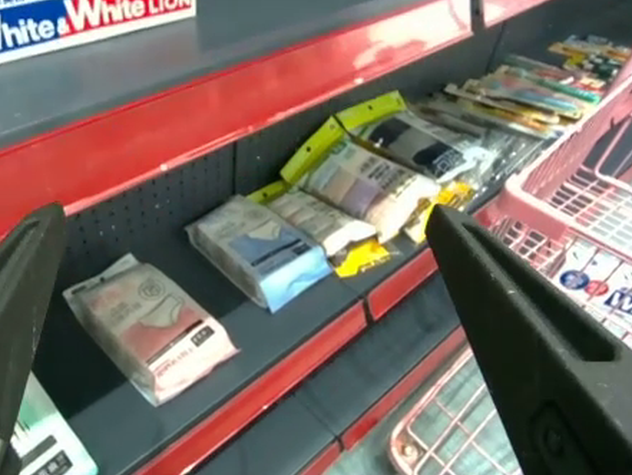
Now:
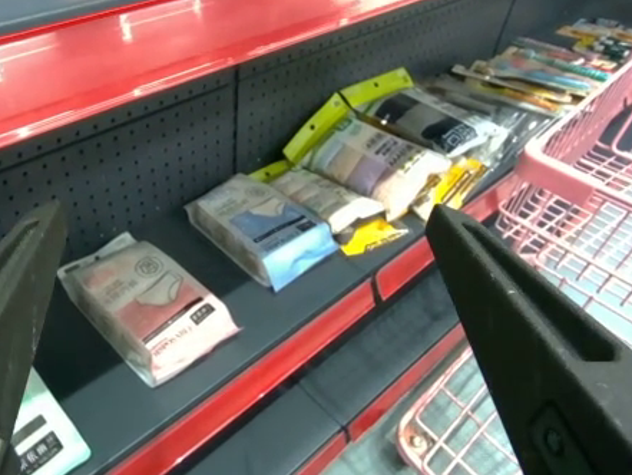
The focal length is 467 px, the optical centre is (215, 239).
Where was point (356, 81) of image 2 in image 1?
[351, 104]
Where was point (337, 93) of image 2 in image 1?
[332, 117]
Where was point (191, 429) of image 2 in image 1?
[191, 446]
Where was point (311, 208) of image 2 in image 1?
[307, 231]
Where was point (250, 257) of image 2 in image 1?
[247, 280]
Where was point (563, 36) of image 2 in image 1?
[555, 53]
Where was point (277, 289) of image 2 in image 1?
[273, 310]
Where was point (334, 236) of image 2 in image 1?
[328, 258]
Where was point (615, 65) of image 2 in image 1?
[603, 84]
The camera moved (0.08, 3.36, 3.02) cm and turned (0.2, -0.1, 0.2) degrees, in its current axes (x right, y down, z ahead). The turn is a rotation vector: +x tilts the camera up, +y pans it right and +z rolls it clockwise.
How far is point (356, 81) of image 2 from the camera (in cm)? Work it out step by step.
Match in image 1: (351, 104)
Lens distortion: small
With the camera's turn undone = (351, 104) rotated by (-0.2, 0.1, -0.2) degrees = (351, 105)
Parallax in y = 105 − 81 = 24 px
Pixels from centre = 105 − 239 = -134 px
Depth = (focal length × move down − pixels from centre × move ahead) / parallax = (467 × 3.36 − (-134) × 3.02) / 24 = (1569.12 − (-404.68)) / 24 = 1973.8 / 24 = 82.2 cm
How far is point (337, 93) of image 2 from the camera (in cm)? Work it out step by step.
Match in image 1: (332, 117)
Lens distortion: small
With the camera's turn undone = (332, 117) rotated by (-0.2, 0.1, -0.2) degrees = (332, 118)
Parallax in y = 118 − 93 = 25 px
Pixels from centre = 118 − 239 = -121 px
Depth = (focal length × move down − pixels from centre × move ahead) / parallax = (467 × 3.36 − (-121) × 3.02) / 25 = (1569.12 − (-365.42)) / 25 = 1934.54 / 25 = 77.4 cm
